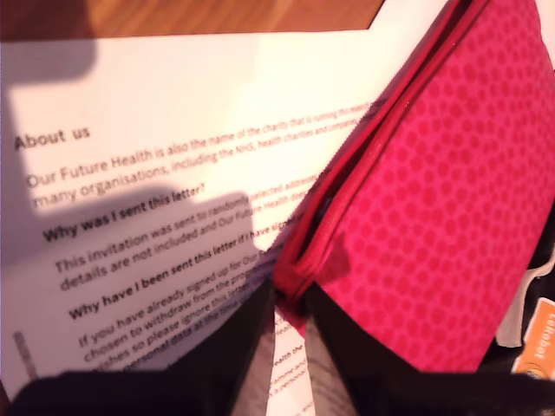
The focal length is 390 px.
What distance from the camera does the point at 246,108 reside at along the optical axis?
12.1cm

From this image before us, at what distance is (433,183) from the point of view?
15.6 centimetres

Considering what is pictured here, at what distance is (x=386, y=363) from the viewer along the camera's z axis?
3.19 inches

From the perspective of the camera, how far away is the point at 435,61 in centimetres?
15.4

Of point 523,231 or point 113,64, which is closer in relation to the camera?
point 113,64

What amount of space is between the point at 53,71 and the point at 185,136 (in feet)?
0.11

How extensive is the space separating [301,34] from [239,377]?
0.348 feet

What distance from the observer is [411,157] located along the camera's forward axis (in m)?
0.15

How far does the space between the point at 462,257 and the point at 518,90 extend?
0.275 feet

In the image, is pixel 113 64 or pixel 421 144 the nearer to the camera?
pixel 113 64

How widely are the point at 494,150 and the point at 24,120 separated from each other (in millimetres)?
177

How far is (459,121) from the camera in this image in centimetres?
16.2

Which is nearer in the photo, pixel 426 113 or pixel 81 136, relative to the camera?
pixel 81 136

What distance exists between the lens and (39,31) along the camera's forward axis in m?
0.08

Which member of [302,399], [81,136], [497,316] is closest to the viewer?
[81,136]

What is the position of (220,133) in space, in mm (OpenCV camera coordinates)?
(-19, -23, 116)

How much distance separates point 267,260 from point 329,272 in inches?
0.89

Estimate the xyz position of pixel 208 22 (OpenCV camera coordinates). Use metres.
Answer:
(-0.020, -0.051, 0.107)

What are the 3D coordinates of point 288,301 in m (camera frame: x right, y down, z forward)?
(0.002, 0.029, 0.125)

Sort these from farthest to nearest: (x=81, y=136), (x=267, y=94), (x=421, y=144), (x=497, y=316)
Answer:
(x=497, y=316) → (x=421, y=144) → (x=267, y=94) → (x=81, y=136)

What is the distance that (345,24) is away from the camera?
143 millimetres

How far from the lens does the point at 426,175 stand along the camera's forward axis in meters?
0.15

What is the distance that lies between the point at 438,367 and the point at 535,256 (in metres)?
0.17
